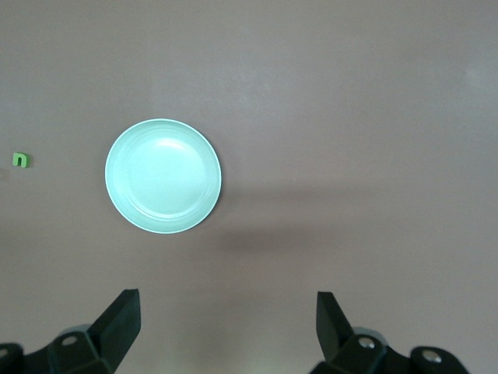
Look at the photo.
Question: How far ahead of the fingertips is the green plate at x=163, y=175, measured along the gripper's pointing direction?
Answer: 0.378 m

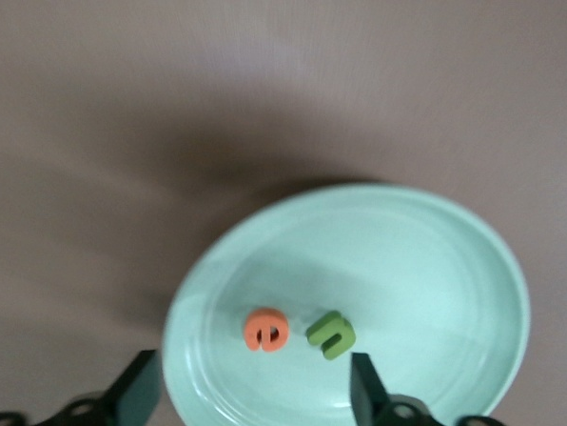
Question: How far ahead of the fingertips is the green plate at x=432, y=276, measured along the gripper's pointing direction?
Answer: 0.048 m

